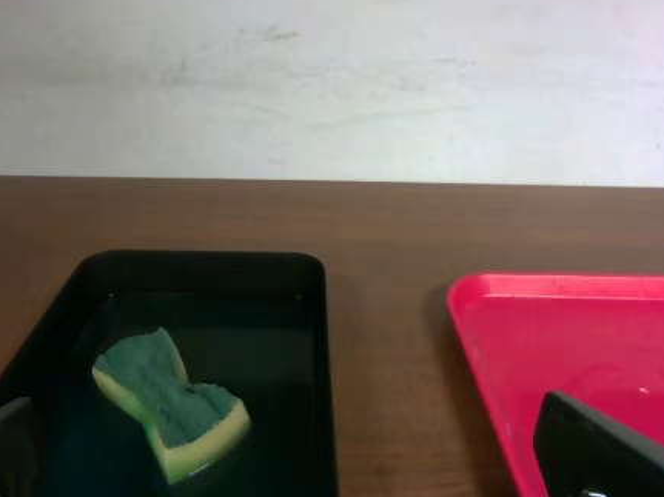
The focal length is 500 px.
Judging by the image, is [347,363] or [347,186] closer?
[347,363]

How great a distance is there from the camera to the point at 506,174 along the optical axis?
2.043 feet

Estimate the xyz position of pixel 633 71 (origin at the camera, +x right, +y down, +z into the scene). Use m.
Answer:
(0.328, -0.194, 0.567)

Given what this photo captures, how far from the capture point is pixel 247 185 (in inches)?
23.39

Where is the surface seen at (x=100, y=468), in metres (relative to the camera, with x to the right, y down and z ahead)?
(-0.126, 0.120, 0.263)

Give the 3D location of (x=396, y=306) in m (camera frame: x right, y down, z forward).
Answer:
(0.051, 0.047, 0.406)

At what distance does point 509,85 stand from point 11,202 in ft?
1.87

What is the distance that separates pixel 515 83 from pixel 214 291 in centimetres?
40.4

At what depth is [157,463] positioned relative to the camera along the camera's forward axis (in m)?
0.27

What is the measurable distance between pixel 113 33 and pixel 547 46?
465 millimetres

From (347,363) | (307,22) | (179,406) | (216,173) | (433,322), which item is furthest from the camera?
(216,173)

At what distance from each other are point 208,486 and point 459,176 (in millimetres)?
474

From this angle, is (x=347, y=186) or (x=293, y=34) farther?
(x=347, y=186)

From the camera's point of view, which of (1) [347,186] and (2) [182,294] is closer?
(2) [182,294]

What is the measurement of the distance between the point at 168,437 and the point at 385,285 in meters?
0.23

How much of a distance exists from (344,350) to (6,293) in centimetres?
28.3

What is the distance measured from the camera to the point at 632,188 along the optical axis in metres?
0.64

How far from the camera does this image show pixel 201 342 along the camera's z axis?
1.160 feet

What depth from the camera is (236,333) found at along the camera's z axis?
0.36 metres

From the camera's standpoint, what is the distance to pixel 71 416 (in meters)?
0.29

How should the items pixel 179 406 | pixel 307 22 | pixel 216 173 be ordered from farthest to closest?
pixel 216 173, pixel 307 22, pixel 179 406

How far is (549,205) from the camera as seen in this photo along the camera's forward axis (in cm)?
58.3

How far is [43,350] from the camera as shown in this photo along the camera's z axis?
30.5 cm
